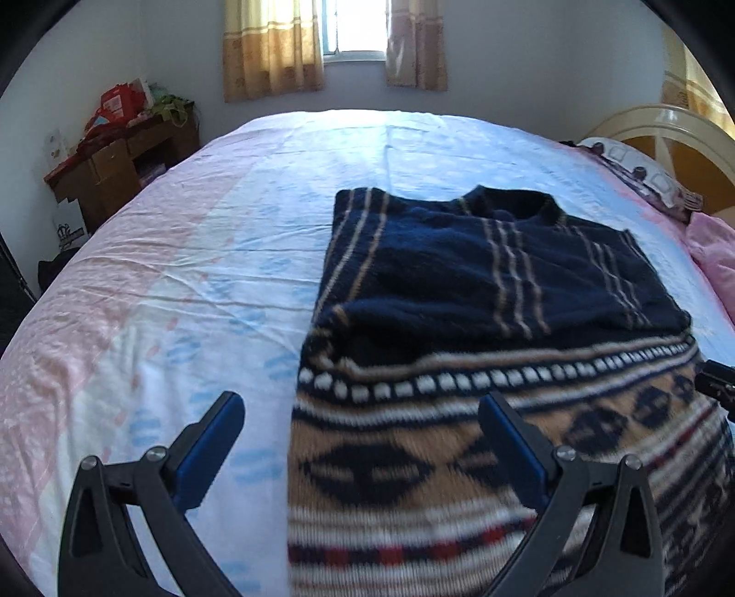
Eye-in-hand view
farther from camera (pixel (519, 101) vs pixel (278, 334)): Pixel (519, 101).
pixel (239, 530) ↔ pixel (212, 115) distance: 2367 mm.
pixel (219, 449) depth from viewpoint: 81 mm.
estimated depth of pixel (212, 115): 1504 mm.
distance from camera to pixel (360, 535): 100 mm.
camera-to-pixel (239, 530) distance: 102 mm.
